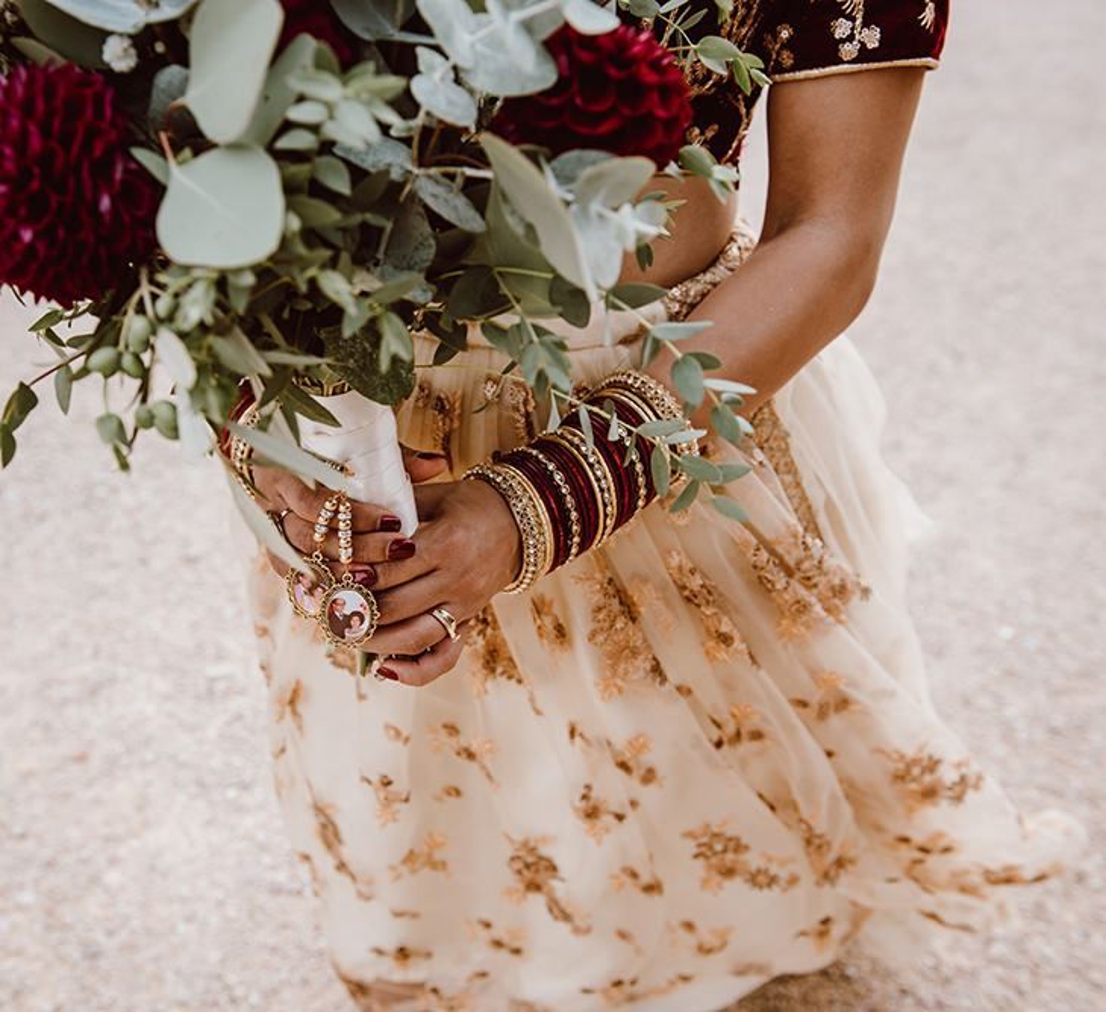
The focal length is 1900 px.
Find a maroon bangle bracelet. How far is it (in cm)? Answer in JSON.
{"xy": [546, 500], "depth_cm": 102.7}
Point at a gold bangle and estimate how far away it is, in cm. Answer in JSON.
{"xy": [521, 520], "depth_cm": 102.8}
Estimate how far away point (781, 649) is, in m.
1.271
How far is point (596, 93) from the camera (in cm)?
79.7
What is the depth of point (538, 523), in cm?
102.9
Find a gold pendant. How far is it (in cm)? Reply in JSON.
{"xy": [349, 614], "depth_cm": 102.3}
